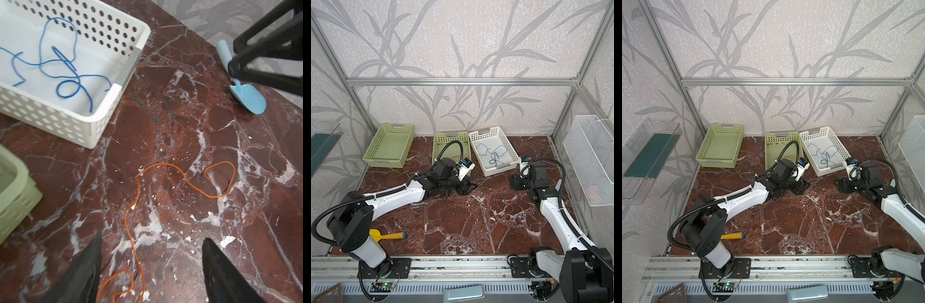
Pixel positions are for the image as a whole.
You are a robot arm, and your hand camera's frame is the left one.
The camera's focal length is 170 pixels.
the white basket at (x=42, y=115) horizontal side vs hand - Left.
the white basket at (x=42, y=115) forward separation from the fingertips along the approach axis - 14.2 centimeters.
